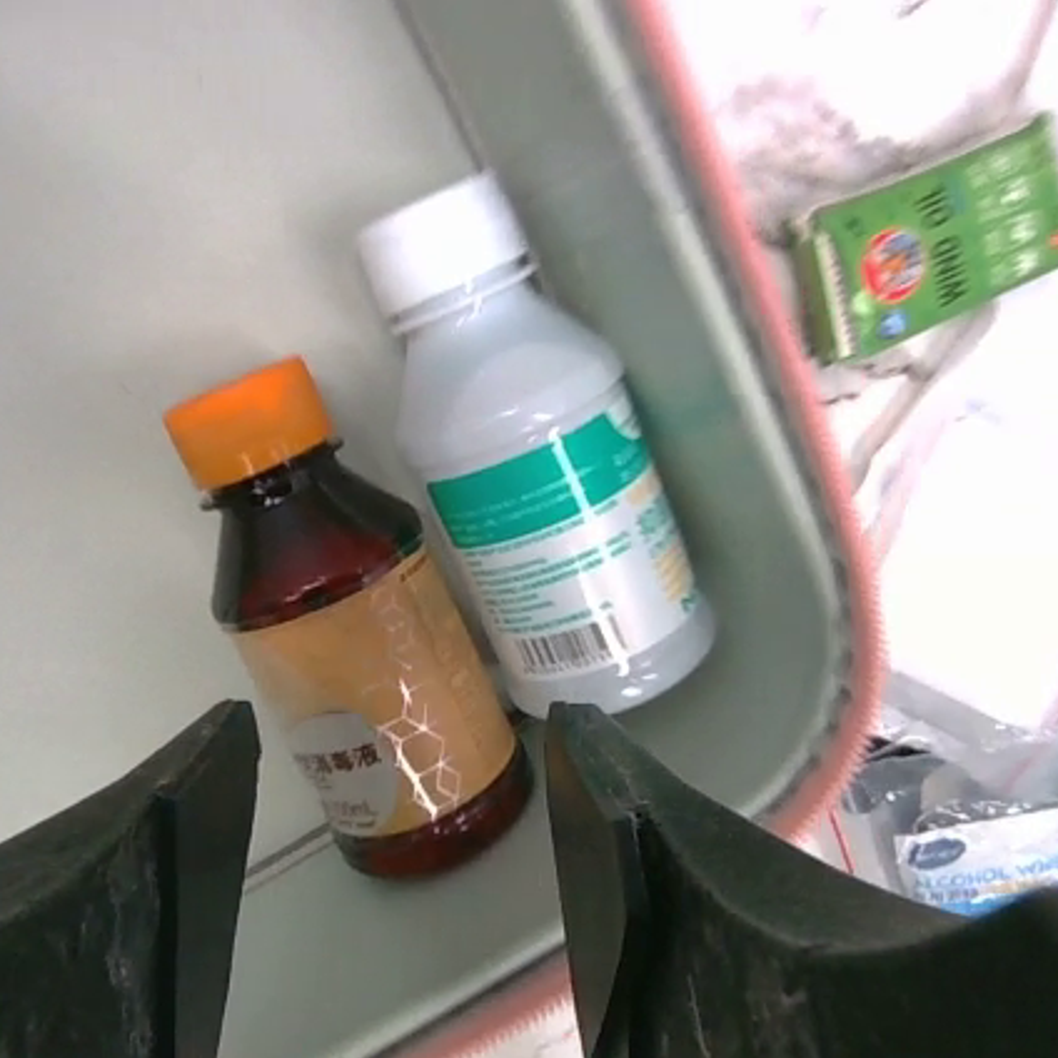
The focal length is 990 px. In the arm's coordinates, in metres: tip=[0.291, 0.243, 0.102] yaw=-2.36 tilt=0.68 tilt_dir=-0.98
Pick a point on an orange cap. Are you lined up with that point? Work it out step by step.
Orange cap: pixel (255, 420)
Going straight down, the gripper lands at: (380, 664)
Gap right in the picture: about -0.021 m
Gap up in the picture: about 0.044 m
Picture right, in the arm's axes = (cos(yaw), sin(yaw)) = (cos(-2.36), sin(-2.36)) = (-0.710, -0.704)
Picture up, in the arm's axes = (-sin(yaw), cos(yaw)) = (0.704, -0.710)
Move = gap right * picture right + gap up * picture up = -0.021 * (-0.710, -0.704) + 0.044 * (0.704, -0.710) = (0.046, -0.016) m
New position = tip + move = (0.291, 0.243) + (0.046, -0.016) = (0.337, 0.227) m
Length of the move = sqrt(0.046^2 + (-0.016)^2) = 0.049 m
Lined up (within 0.02 m)? 0.049 >= 0.02, so no
